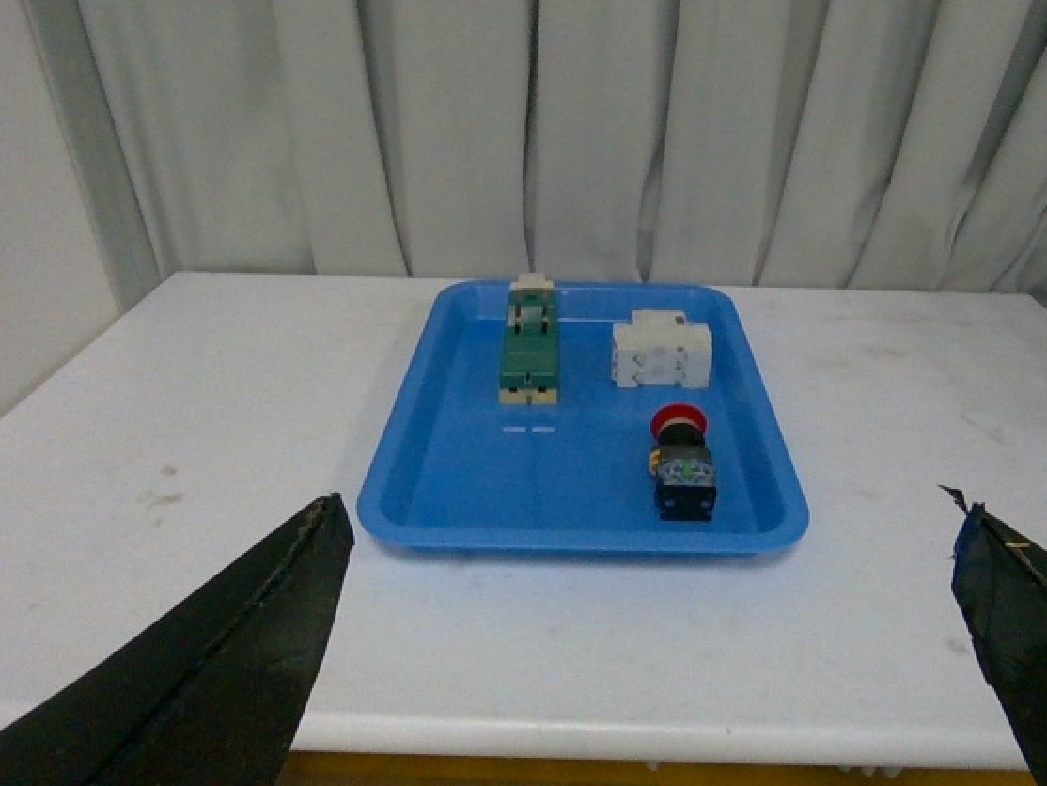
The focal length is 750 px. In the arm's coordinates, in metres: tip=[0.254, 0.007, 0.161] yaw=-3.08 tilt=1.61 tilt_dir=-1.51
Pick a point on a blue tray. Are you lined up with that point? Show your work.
Blue tray: pixel (472, 474)
Going straight down, the gripper lands: below the picture
Offset right in the picture ≈ -0.072 m
Offset up in the picture ≈ 0.328 m
Picture right, in the arm's axes = (cos(yaw), sin(yaw)) = (cos(-3.08), sin(-3.08)) = (-0.998, -0.062)
Picture up, in the arm's axes = (-sin(yaw), cos(yaw)) = (0.062, -0.998)
Move = offset right × picture right + offset up × picture up = -0.072 × (-0.998, -0.062) + 0.328 × (0.062, -0.998) = (0.092, -0.323) m
Target = tip + move = (0.254, 0.007) + (0.092, -0.323) = (0.346, -0.316) m
Distance to move = √(0.092² + (-0.323)²) = 0.336 m
Lined up (within 0.02 m)? 0.336 ≥ 0.02, so no
